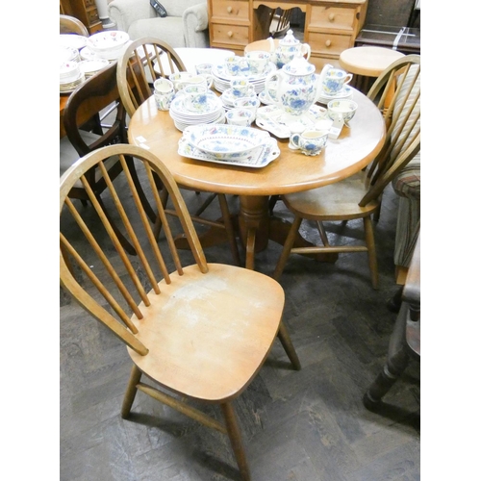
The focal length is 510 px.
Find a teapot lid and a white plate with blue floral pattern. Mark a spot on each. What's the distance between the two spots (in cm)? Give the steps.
Teapot lid: pixel (298, 66), depth ≈ 177.5 cm
White plate with blue floral pattern: pixel (245, 162), depth ≈ 168.0 cm
Difference in the image plane ≈ 39.1 cm
Depth difference = 177.5 - 168.0 = 9.5 cm
Total distance = sqrt(difference in the image plane^2 + depth difference^2) = sqrt(39.1^2 + 9.5^2) = 40.2 cm
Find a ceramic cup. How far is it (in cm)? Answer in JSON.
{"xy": [309, 141], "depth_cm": 169.4}
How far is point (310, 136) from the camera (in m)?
1.736
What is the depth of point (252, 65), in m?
2.051
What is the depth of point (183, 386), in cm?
143.2
